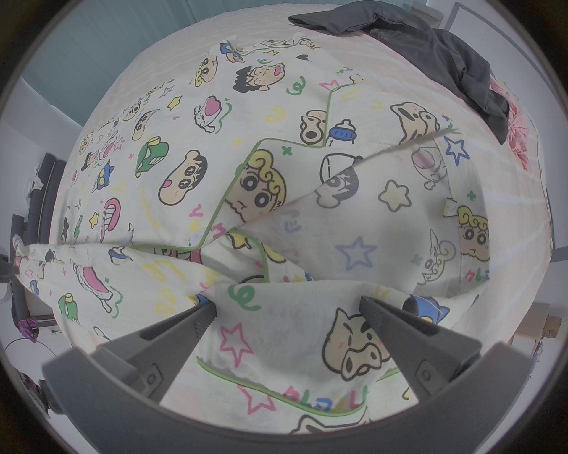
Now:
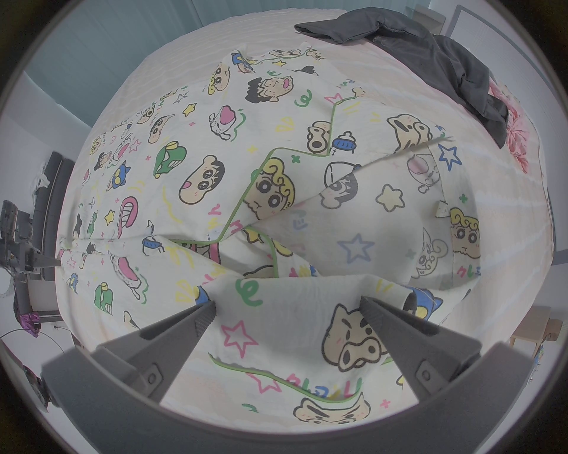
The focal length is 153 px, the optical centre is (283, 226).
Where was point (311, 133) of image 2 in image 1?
[304, 123]
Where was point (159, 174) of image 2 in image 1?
[139, 172]
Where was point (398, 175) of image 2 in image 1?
[402, 169]
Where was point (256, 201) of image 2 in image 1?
[240, 200]
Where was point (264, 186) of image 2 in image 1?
[250, 183]
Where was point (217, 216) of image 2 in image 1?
[198, 218]
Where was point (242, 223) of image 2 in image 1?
[224, 226]
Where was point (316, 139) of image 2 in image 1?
[311, 128]
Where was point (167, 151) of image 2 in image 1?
[149, 148]
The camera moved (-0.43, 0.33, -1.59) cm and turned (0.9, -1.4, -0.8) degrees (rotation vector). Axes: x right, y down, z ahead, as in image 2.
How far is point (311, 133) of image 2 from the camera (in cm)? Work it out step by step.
Same point in image 1: (304, 123)
Lens distortion: too large to triangulate
Depth by eye: about 12.5 cm
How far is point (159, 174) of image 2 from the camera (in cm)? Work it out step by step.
Same point in image 1: (139, 172)
Lens distortion: too large to triangulate
Depth by eye: about 13.5 cm
